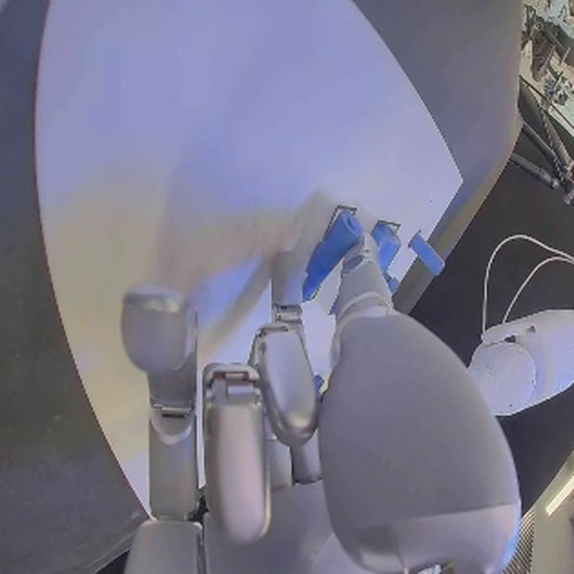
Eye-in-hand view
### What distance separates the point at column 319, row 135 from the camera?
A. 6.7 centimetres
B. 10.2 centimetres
B

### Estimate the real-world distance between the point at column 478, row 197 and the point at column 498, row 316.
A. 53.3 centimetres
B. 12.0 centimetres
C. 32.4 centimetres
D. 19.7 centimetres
C

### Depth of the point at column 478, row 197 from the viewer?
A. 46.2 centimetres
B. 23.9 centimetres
A

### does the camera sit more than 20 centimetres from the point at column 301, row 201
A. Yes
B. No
B

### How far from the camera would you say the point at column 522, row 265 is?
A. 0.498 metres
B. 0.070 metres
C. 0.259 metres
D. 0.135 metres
A

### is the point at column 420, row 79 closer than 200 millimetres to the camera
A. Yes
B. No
A

